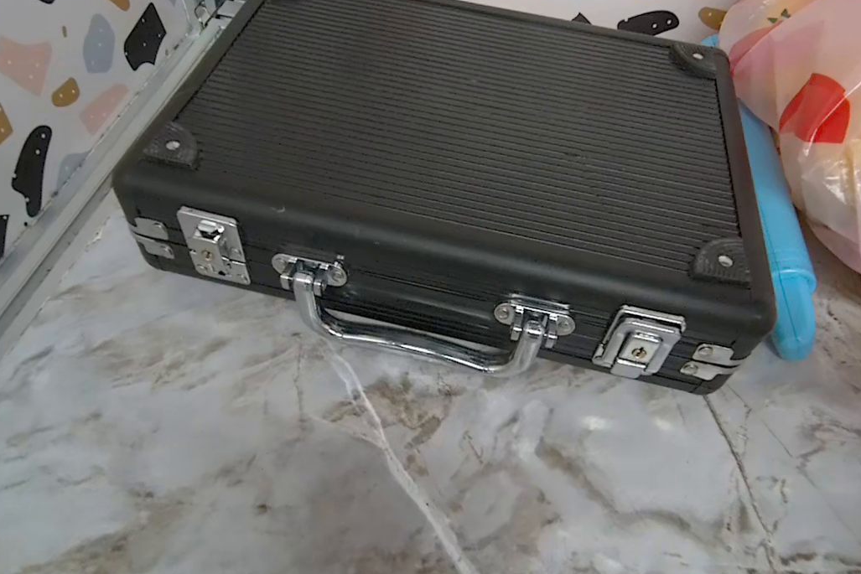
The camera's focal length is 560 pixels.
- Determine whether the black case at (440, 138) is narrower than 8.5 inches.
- No.
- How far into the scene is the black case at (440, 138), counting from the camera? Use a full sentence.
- The distance from the camera to the black case at (440, 138) is 271 millimetres.
